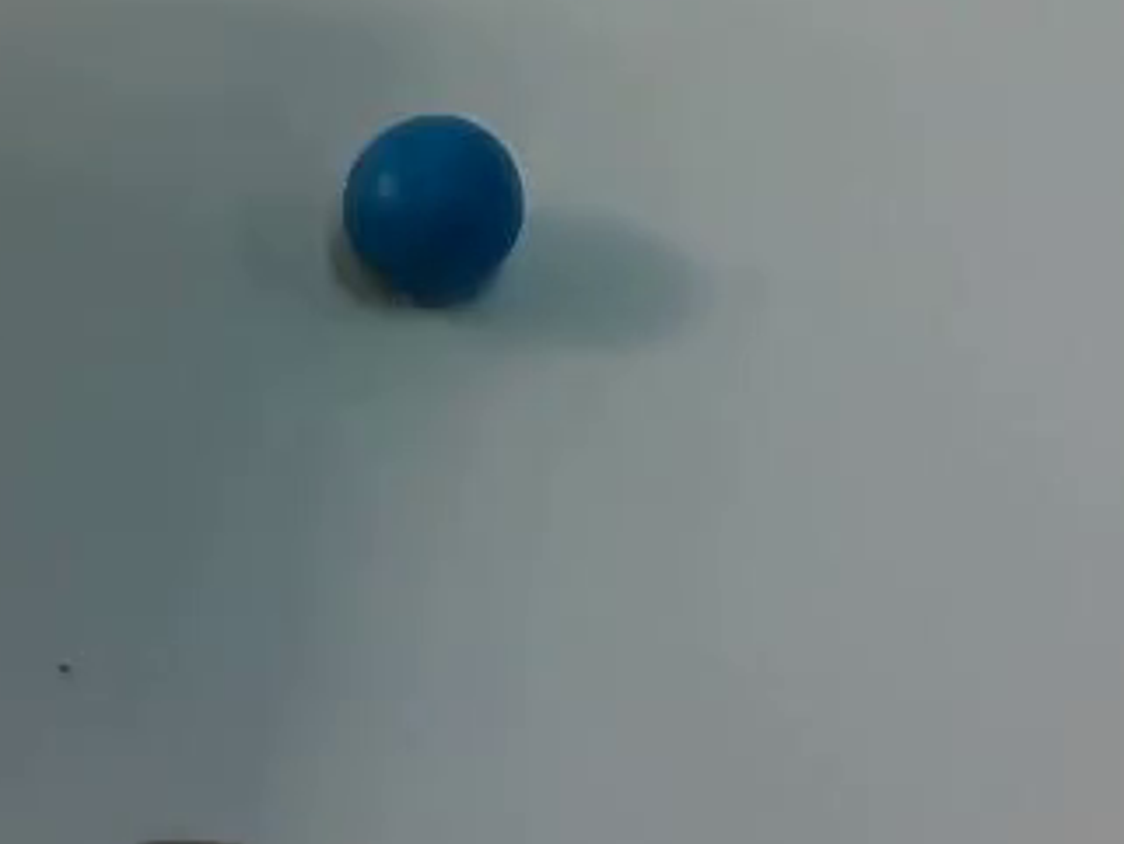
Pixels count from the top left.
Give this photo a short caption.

Blue ball on a plain pale surface

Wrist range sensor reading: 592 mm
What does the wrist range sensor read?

The wrist range sensor reads 592 mm.

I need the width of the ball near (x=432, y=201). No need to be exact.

4 cm

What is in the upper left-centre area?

A smooth blue ball

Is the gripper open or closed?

Can't tell; the gripper isn't clearly visible

